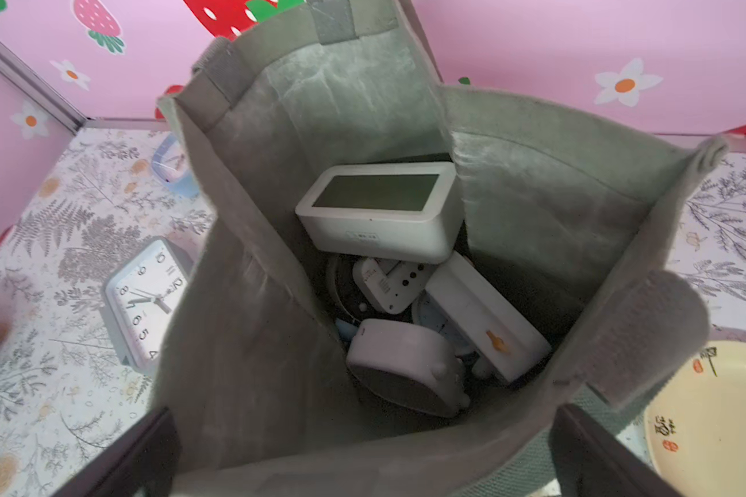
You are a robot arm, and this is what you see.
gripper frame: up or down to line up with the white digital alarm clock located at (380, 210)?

down

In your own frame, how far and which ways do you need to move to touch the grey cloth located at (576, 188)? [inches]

3.7 right, 0.7 up, 3.9 forward

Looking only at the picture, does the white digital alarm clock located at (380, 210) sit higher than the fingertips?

yes

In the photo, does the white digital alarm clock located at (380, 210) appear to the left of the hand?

no

